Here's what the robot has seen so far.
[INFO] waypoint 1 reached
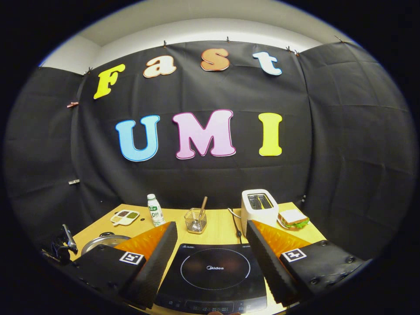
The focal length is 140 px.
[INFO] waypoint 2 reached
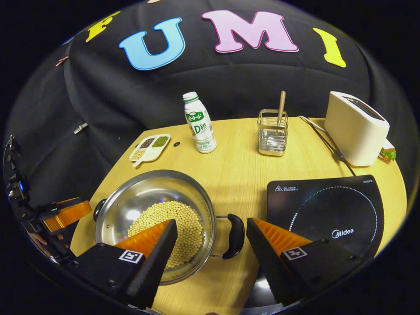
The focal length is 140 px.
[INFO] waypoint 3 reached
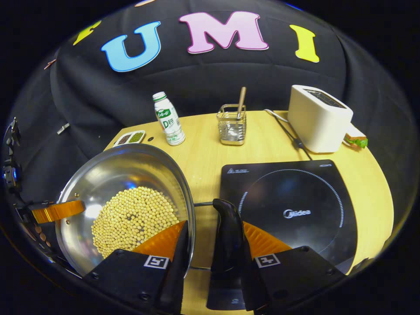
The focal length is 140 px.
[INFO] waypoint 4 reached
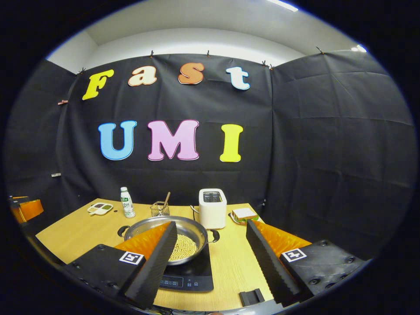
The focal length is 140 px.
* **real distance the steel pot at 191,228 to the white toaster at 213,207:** 6 inches
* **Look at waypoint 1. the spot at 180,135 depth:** 34 inches
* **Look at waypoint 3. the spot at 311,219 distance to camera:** 7 inches
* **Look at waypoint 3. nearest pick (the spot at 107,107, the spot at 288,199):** the spot at 288,199
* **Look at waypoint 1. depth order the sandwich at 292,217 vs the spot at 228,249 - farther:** the sandwich at 292,217
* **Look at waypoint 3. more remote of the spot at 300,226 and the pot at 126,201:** the pot at 126,201
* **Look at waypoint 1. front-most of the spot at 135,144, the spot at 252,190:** the spot at 252,190
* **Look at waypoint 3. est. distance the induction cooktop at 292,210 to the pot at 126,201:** 11 inches
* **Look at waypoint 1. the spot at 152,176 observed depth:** 35 inches
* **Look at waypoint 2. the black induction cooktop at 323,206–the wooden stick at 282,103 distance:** 13 inches
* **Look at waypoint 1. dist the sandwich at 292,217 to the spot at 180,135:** 32 inches
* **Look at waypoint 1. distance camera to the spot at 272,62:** 30 inches
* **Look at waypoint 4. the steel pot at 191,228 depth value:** 19 inches
